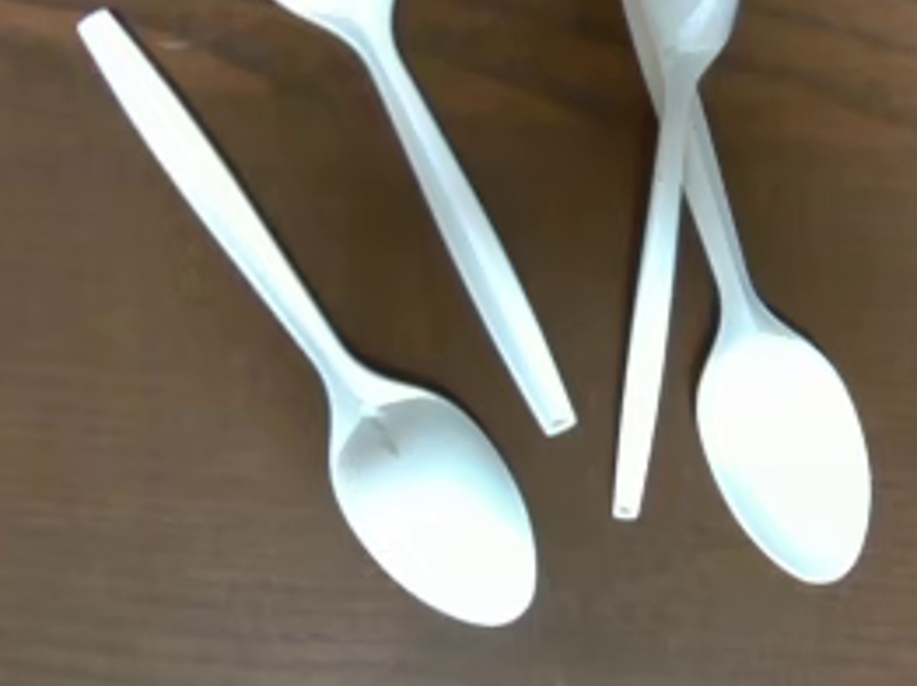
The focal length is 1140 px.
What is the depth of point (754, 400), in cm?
26.3
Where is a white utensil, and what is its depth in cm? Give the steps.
Location: (421, 477)
Edges: (78, 29), (517, 614)
Size in the image = √((517 − 78)² + (614 − 29)²) = 731 px
True size ≈ 16.9 cm
Distance from the camera = focal length × true size ÷ size in the image = 1140 × 16.9 ÷ 731 = 26.4 cm
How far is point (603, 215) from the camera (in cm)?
27.3
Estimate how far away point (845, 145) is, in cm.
28.1
